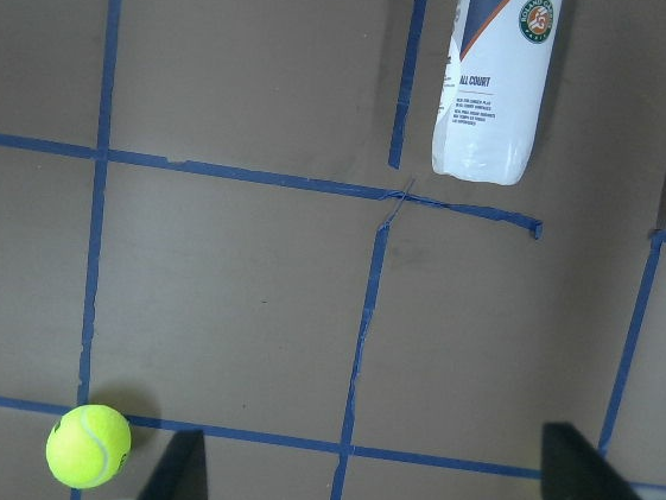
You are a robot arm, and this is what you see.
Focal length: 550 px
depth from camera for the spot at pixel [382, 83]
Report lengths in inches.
approx. 17.8 inches

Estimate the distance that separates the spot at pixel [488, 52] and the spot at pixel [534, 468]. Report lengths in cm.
approx. 37.6 centimeters

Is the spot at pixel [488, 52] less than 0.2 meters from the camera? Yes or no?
no

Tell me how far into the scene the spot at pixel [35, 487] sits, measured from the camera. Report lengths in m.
approx. 0.519 meters

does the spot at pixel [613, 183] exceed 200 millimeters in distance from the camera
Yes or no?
yes

